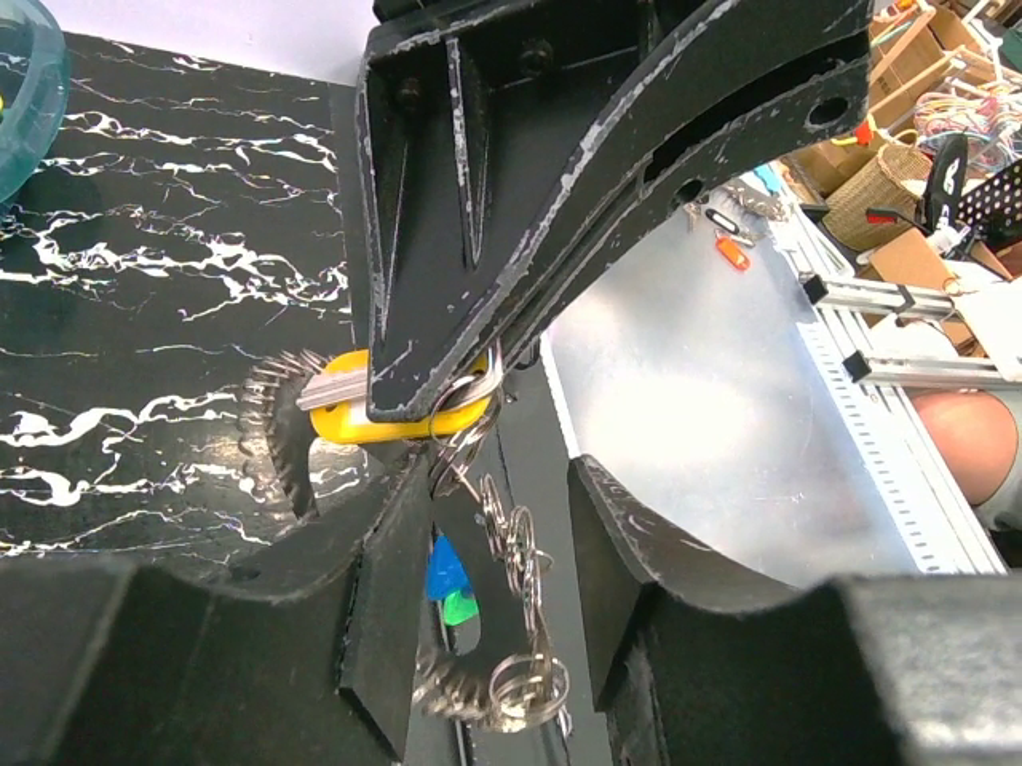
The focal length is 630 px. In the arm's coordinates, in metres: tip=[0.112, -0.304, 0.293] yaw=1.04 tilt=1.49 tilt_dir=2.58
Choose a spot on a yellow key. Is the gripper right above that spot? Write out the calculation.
Yellow key: pixel (342, 423)
Where the gripper would land: (346, 679)
Offset right in the picture ≈ -0.039 m
Offset up in the picture ≈ 0.004 m
Picture right, in the arm's axes = (cos(yaw), sin(yaw)) = (cos(1.04), sin(1.04)) = (0.506, 0.862)
Picture up, in the arm's axes = (-sin(yaw), cos(yaw)) = (-0.862, 0.506)
Move = offset right × picture right + offset up × picture up = -0.039 × (0.506, 0.862) + 0.004 × (-0.862, 0.506) = (-0.023, -0.032) m
Goal = tip + move = (0.112, -0.304) + (-0.023, -0.032) = (0.089, -0.336) m
Length of the move = √((-0.023)² + (-0.032)²) = 0.039 m
Lined up (within 0.02 m)? 0.039 ≥ 0.02, so no
